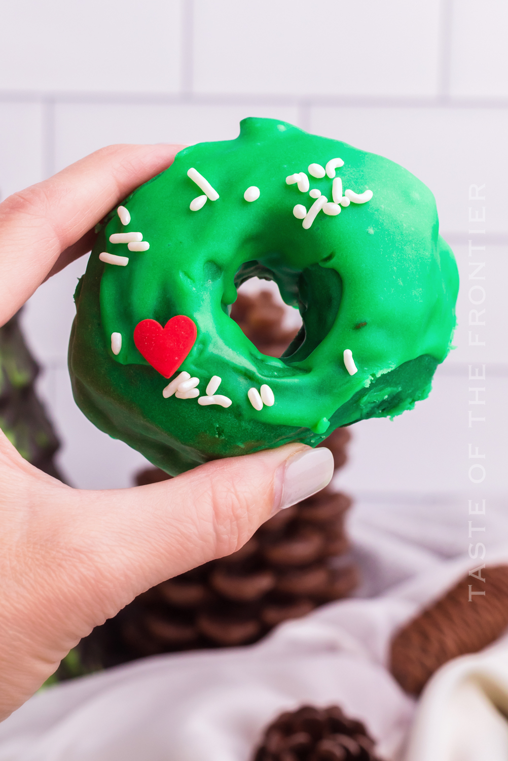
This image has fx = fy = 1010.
What depth would a depth sensor at the camera report for the green frosted donut at (313,268)?
approximately 21.5 cm
I'd like to know the distance between the red candy heart at (165,342) and the green frosted donut at (313,268).
approximately 3.7 cm
How far from the camera would you say the red candy heart at (165,342) is?
approximately 20.1 cm
The surface at (157,344) — depth?
approximately 20.1 cm
Can you tell how far the surface at (206,289) is from the camera?
approximately 20.6 cm
Checking: how far is the surface at (136,345) from the surface at (206,289)?
approximately 1.8 cm
Let me know the depth of the surface at (136,345).
approximately 20.4 cm
